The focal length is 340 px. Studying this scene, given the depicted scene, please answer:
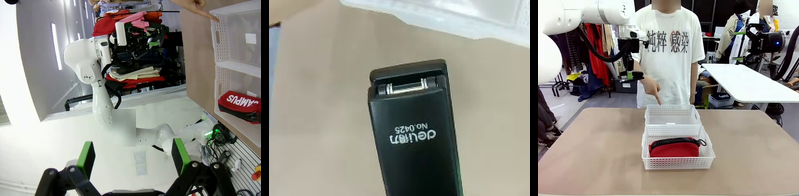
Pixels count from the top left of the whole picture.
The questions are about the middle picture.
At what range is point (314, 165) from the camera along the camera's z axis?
458 mm

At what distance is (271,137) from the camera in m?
0.45

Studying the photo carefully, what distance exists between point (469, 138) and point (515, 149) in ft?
0.23

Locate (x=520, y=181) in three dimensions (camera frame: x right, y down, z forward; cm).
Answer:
(17.5, 12.0, 45.9)

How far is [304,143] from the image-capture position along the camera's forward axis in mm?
449

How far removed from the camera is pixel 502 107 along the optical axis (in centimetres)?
42.9

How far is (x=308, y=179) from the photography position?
46.4 centimetres

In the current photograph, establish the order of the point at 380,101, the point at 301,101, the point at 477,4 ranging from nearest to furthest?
the point at 380,101 < the point at 477,4 < the point at 301,101

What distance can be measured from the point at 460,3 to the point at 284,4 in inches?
9.34

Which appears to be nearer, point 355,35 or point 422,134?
point 422,134

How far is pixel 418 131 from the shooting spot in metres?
0.11

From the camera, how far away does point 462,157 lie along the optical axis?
45.0 centimetres

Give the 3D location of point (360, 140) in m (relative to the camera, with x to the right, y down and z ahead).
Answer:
(-0.053, 0.056, 0.446)

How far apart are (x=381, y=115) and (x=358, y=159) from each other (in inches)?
13.99

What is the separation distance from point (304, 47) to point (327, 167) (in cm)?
16.7

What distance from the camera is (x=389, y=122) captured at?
0.363 ft

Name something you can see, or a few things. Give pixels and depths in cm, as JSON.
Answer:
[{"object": "small black stapler", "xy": [416, 182], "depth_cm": 11.4}]

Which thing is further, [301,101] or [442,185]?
[301,101]
